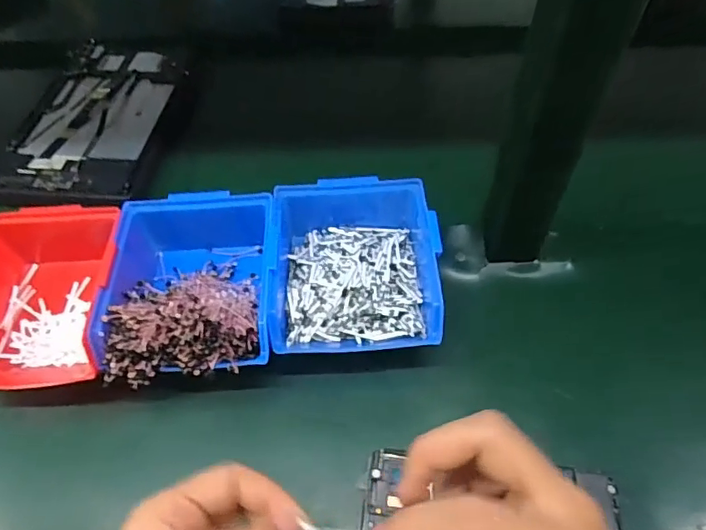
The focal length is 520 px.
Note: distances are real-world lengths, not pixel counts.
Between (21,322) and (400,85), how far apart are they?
0.540 metres

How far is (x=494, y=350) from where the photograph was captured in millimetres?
414

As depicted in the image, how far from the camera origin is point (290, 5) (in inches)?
26.67

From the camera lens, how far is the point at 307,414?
0.392m

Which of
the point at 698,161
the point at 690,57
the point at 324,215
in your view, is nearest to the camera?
the point at 324,215

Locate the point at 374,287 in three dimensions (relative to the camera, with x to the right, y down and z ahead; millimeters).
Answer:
(17, 18, 410)

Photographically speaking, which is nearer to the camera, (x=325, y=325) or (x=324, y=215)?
(x=325, y=325)

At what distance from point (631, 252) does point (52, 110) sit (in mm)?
784

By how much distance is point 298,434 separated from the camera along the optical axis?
0.390 metres

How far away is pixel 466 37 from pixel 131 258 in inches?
20.53

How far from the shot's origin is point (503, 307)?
42.5 centimetres

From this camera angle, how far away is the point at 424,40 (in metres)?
0.695

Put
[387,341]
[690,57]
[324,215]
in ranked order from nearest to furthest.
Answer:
[387,341] → [324,215] → [690,57]

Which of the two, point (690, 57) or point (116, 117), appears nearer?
point (116, 117)

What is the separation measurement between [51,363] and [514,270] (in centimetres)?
38.2

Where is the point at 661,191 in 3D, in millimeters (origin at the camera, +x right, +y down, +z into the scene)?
(438, -105, 732)

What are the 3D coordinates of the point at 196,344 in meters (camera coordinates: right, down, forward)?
(-0.110, 0.056, 0.361)

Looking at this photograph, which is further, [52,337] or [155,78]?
[155,78]

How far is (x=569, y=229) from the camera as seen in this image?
0.880 m

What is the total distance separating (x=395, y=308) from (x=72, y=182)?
0.335 m

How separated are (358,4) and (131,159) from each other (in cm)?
36.7

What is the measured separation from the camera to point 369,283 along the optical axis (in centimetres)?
41.4

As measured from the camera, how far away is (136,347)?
13.89 inches
